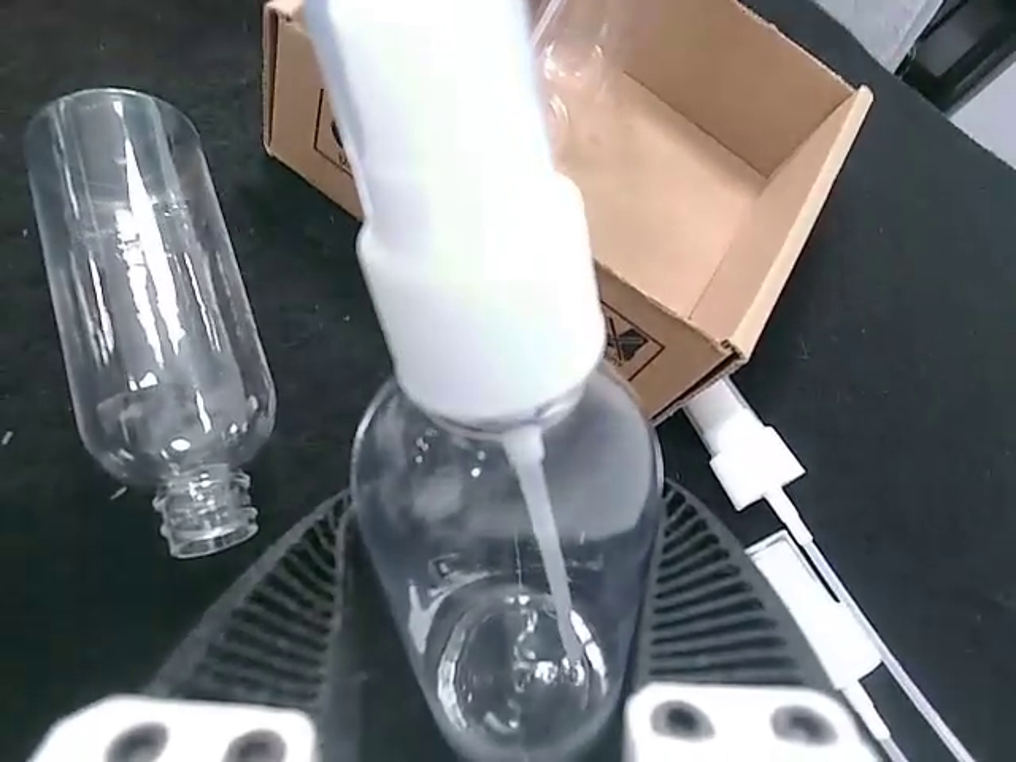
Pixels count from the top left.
<question>In the frame, is the bottle at (164, 357) to the right or to the left of the cardboard box at (724, 138)?</question>
<answer>Left.</answer>
<question>Tell me whether the bottle at (164, 357) has to head closer to the camera or farther from the camera to reach the cardboard box at (724, 138).</question>
<answer>Farther.</answer>
<question>To drag the bottle at (164, 357) across to the cardboard box at (724, 138), does it go up or down in the image?</question>
<answer>Up.</answer>
